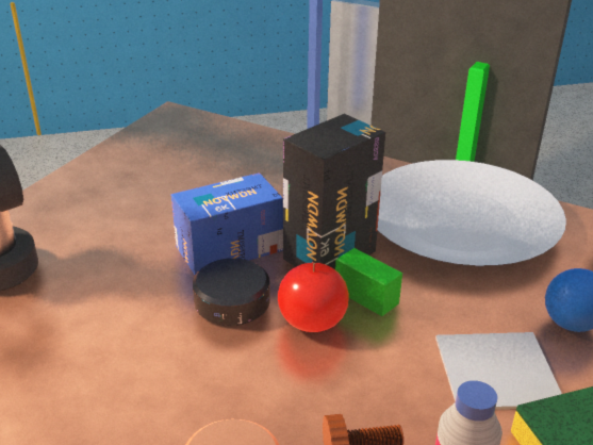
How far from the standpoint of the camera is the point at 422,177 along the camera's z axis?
1077 millimetres

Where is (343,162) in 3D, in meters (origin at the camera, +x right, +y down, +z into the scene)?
(0.050, -0.064, 0.832)

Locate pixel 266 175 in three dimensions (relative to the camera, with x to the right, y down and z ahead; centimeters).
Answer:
(-4.3, -6.7, 110.7)

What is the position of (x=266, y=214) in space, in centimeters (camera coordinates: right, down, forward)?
(-3.5, -0.9, 90.9)

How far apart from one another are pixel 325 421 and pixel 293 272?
0.186 metres

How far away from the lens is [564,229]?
0.956m

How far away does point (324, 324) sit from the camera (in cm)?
79.5

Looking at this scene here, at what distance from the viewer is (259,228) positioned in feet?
3.001

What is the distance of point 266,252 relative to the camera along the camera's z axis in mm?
939

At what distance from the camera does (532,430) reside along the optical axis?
2.210ft

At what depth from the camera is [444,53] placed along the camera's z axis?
2.045 metres

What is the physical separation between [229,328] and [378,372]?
0.168 m

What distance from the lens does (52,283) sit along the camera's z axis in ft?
2.923

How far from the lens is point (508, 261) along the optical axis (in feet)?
2.955
